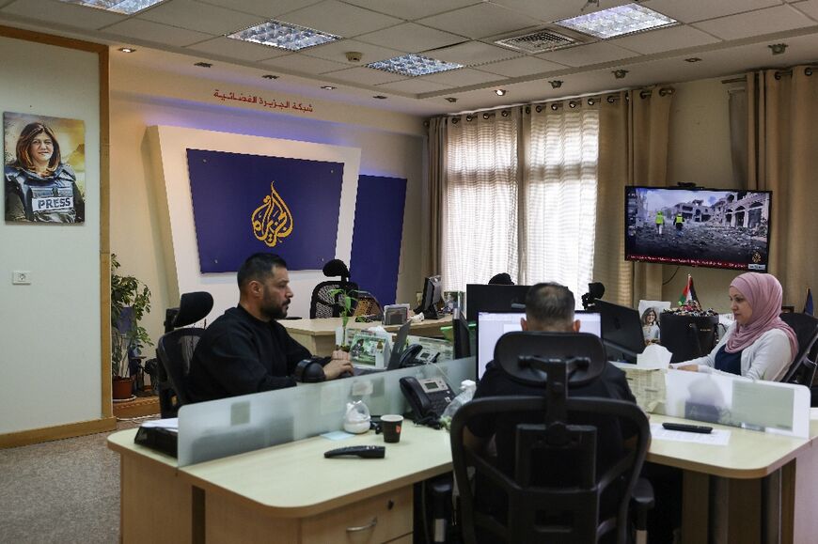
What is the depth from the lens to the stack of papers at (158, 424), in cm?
285.5
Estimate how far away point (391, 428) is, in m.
2.93
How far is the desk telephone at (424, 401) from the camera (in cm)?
328.3
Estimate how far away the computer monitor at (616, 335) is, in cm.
403.1
